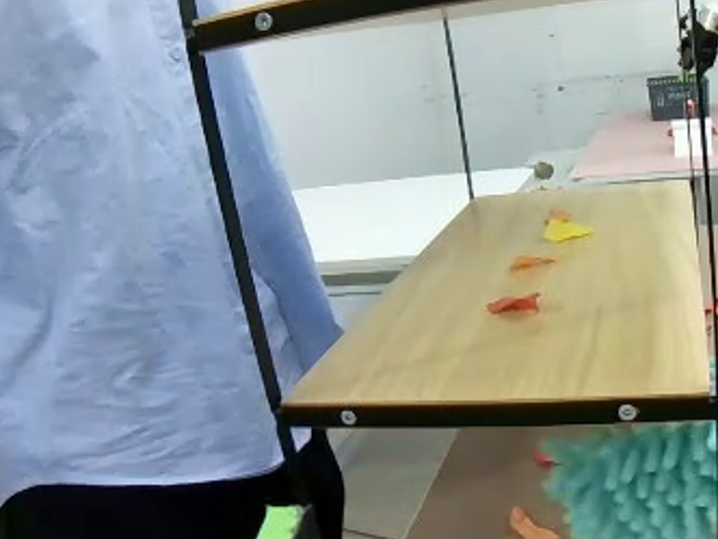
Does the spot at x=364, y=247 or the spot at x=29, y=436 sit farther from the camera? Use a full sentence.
When the spot at x=364, y=247 and the spot at x=29, y=436 are compared by camera distance, the farther is the spot at x=364, y=247.
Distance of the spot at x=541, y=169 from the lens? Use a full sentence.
The distance between the camera and the spot at x=541, y=169 comes out to 256cm.
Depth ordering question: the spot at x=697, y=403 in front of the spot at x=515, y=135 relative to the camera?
yes
